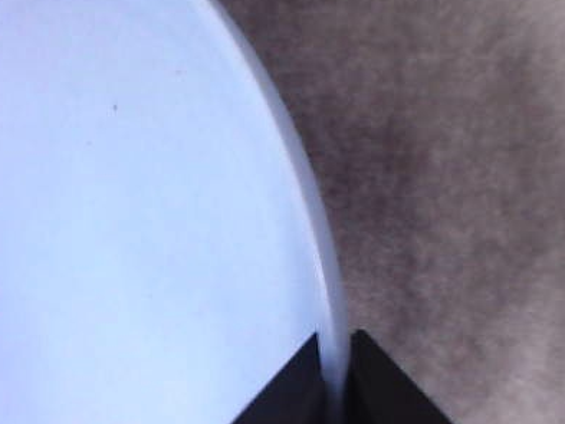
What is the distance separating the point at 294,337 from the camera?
0.433 ft

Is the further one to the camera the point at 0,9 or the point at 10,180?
the point at 10,180

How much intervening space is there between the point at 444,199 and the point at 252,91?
88 millimetres

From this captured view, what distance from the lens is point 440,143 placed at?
17.2 cm

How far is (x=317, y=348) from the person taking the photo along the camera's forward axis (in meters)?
0.114

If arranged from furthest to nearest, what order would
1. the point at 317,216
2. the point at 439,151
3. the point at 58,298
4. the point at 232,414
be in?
the point at 58,298
the point at 439,151
the point at 232,414
the point at 317,216

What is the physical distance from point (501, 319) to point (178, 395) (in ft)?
0.274

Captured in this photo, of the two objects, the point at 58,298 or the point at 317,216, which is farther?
the point at 58,298

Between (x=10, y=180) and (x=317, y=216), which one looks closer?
(x=317, y=216)

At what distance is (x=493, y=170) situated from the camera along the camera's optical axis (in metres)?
0.165

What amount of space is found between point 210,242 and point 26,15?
0.256ft

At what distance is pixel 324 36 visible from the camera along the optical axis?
7.42 inches

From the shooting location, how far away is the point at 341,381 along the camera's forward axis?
106 millimetres

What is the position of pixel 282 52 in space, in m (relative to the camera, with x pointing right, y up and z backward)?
(0.000, 0.048, -0.195)

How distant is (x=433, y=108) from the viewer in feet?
0.568

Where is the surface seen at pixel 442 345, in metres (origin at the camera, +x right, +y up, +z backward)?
(0.042, -0.036, -0.171)

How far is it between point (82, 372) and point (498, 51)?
146 millimetres

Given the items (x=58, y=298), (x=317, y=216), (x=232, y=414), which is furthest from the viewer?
(x=58, y=298)

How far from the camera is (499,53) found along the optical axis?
16.5 cm

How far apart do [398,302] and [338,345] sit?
0.078 m

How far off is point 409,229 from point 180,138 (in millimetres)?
68

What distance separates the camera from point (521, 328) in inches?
6.37

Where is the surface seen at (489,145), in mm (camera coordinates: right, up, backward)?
(54, 17, -166)
